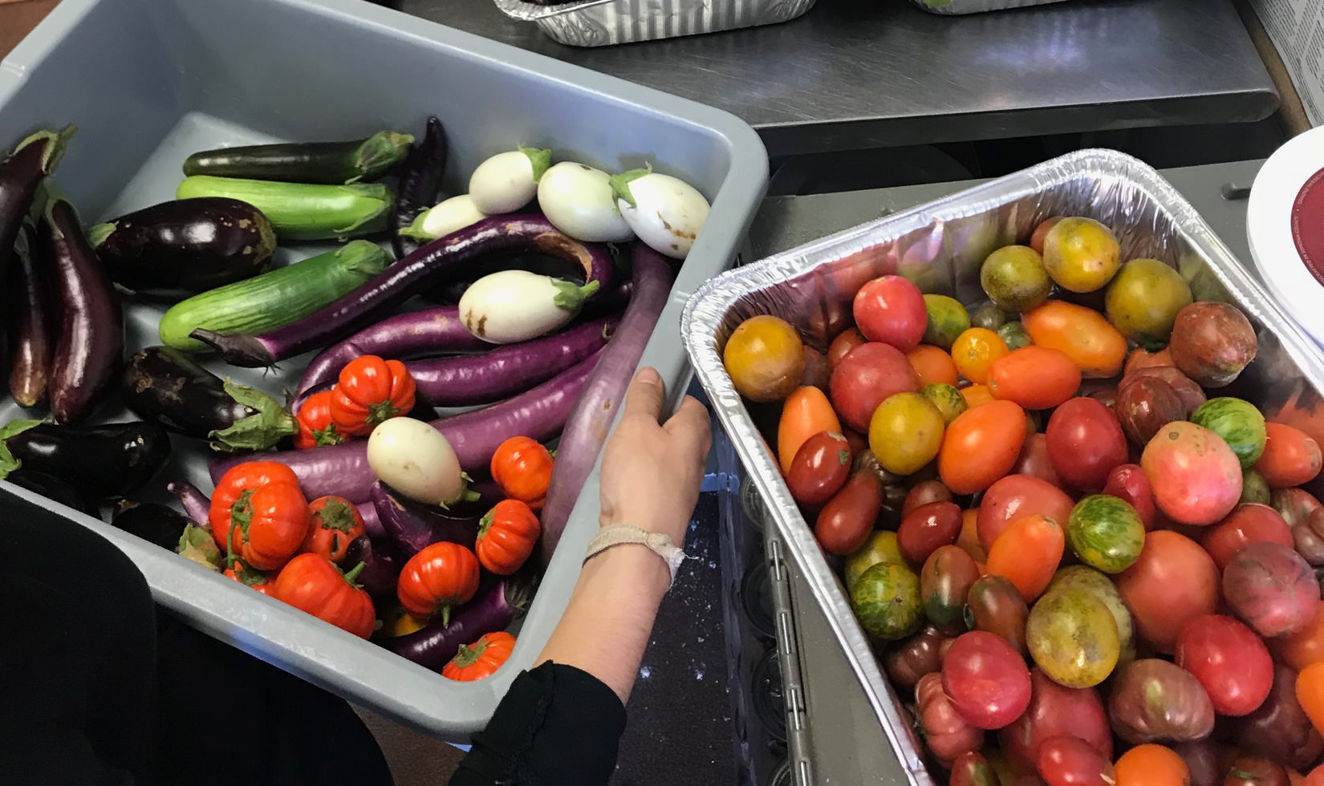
How much is the width of the red tomato at pixel <1168, 586> in millimetres?
about 52 mm
Nearer to camera: the orange tomato at pixel <1078, 336>, or the dark brown tomato at pixel <997, 610>?
the dark brown tomato
Between the red tomato at pixel <1168, 586> and the dark brown tomato at pixel <997, 610>, what's the distance in millimetres?
about 84 mm
